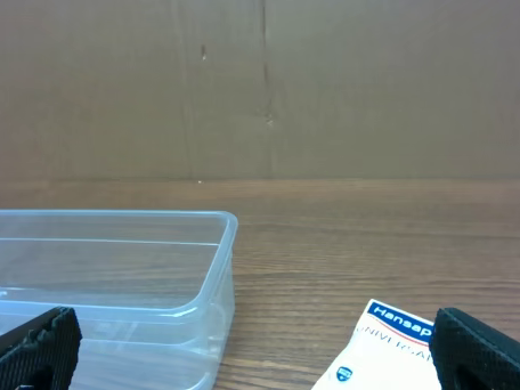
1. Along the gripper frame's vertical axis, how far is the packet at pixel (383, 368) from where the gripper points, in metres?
0.136 m down
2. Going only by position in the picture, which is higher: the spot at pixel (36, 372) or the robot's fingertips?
The robot's fingertips
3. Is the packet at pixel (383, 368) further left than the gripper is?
No
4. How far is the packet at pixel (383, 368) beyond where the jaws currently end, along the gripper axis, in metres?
0.101 m
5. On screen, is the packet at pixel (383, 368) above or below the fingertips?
Below
